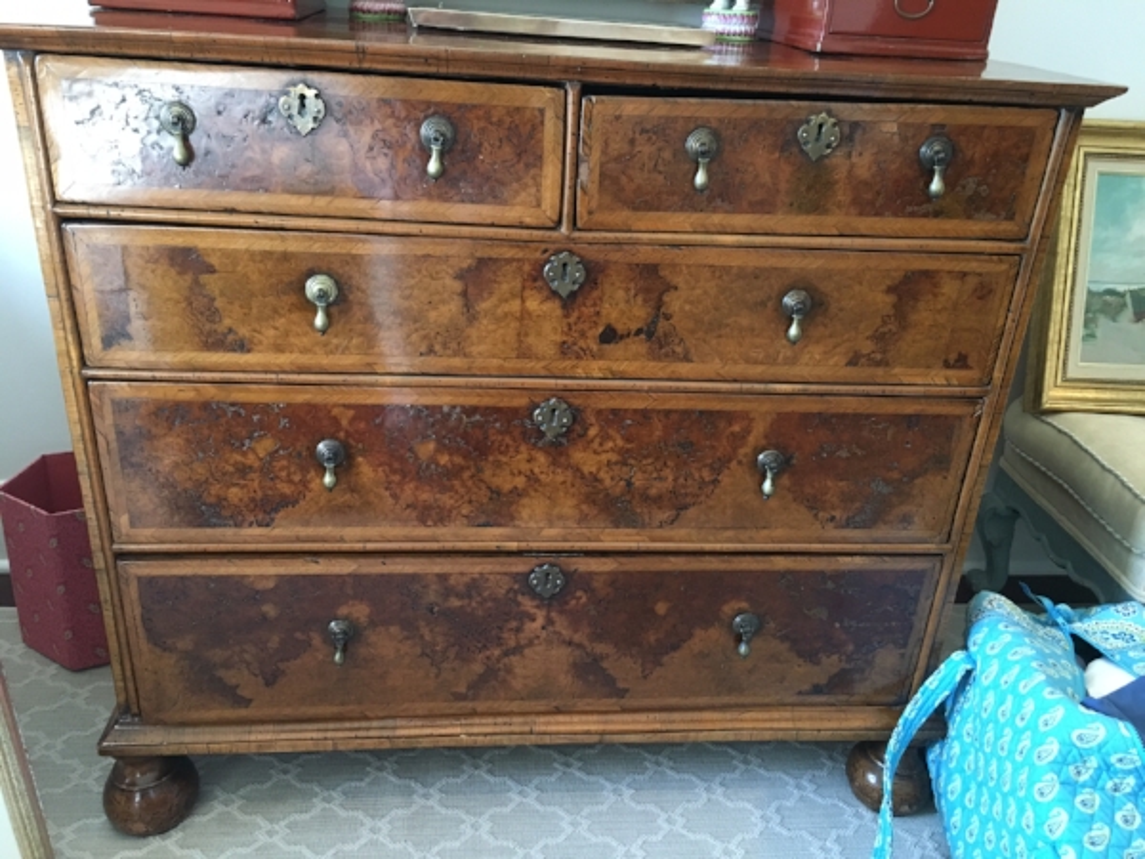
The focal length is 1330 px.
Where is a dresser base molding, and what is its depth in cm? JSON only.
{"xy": [512, 730], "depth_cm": 150.9}
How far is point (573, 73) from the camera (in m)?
1.247
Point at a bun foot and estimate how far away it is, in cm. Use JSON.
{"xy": [149, 795], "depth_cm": 149.5}
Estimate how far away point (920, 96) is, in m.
1.293
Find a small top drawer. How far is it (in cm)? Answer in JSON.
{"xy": [304, 142], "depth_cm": 125.2}
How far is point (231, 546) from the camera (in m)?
1.396
